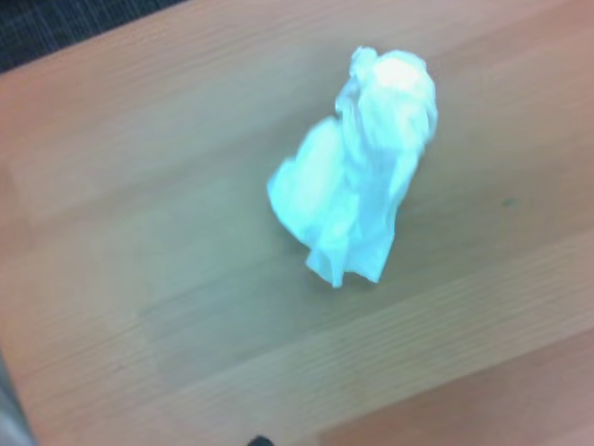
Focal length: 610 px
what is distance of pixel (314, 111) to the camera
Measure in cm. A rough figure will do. 28
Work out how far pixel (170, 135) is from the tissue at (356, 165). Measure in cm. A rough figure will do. 9
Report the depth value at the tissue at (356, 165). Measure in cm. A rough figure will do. 25
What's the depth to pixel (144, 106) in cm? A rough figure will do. 28
